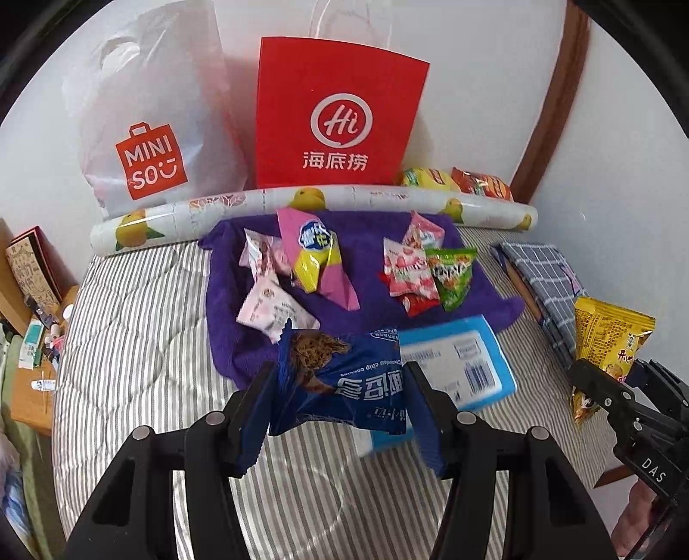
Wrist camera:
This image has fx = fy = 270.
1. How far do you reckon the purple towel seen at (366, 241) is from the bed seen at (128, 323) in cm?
33.4 centimeters
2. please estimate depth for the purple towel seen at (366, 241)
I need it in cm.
37.0 centimeters
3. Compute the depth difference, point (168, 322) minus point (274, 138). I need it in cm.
-4.5 centimeters
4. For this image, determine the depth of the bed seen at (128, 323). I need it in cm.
23.6 centimeters
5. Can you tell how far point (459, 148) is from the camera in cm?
49.3 centimeters
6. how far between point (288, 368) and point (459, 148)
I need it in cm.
61.5 centimeters
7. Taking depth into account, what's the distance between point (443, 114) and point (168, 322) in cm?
59.8 centimeters
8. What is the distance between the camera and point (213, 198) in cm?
29.2 centimeters
